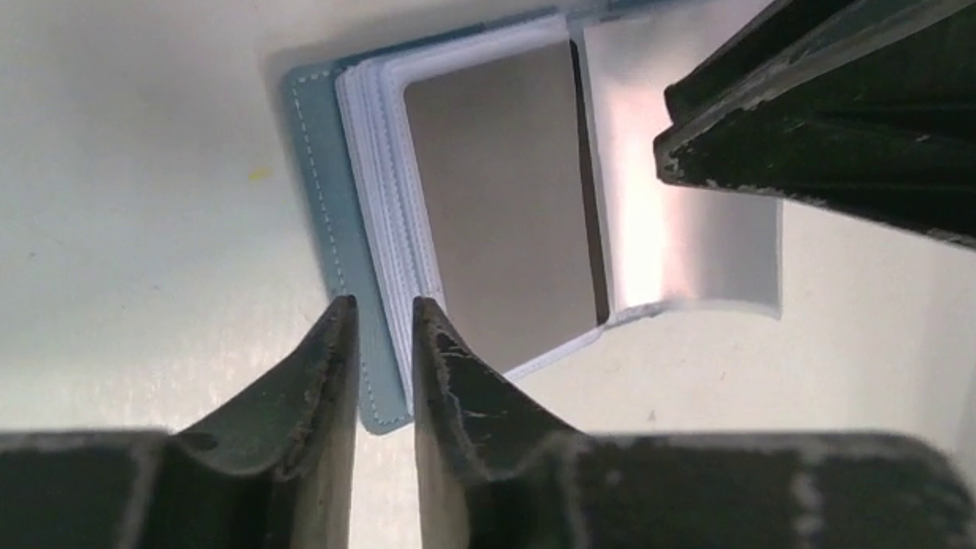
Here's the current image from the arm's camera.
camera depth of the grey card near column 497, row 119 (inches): 7
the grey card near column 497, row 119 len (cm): 8
